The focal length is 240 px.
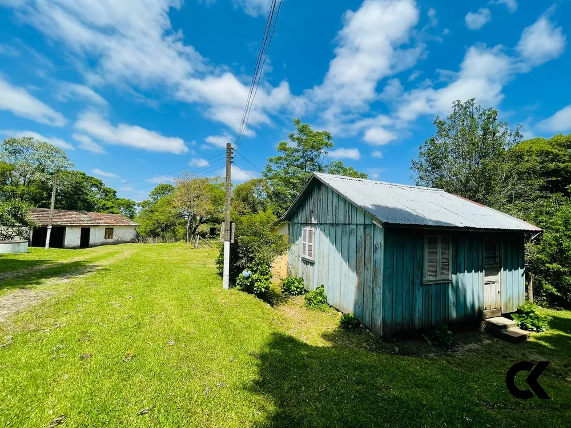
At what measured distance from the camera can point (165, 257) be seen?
54.9 feet

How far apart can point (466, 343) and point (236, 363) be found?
20.8ft

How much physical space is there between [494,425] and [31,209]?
30560mm

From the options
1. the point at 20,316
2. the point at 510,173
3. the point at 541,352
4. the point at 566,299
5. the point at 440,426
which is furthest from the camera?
the point at 510,173

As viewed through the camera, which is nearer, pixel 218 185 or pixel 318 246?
pixel 318 246

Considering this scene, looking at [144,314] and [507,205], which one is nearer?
[144,314]

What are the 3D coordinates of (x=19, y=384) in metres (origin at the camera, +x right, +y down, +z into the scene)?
(-3.55, 2.28, 3.23)

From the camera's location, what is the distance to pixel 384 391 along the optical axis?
148 inches

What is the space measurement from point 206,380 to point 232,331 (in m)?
1.93

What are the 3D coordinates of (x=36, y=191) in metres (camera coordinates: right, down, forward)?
(-30.49, -2.77, 29.70)

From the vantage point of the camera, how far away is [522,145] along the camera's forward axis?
25.5m

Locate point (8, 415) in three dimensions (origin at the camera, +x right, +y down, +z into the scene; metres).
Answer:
(-3.16, 2.30, 2.76)

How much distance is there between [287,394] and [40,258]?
17.1 meters

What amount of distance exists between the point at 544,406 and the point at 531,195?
67.4 ft

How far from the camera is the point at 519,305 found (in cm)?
841

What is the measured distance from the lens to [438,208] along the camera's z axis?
26.6 ft

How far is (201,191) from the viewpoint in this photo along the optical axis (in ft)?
92.1

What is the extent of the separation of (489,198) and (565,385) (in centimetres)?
1791

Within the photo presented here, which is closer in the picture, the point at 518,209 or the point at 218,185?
the point at 518,209

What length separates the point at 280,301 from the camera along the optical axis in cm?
909

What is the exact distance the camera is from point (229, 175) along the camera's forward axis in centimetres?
975

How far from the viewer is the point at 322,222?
9172 millimetres

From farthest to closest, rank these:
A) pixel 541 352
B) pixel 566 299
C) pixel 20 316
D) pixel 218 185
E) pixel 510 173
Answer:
pixel 218 185 > pixel 510 173 > pixel 566 299 > pixel 541 352 > pixel 20 316
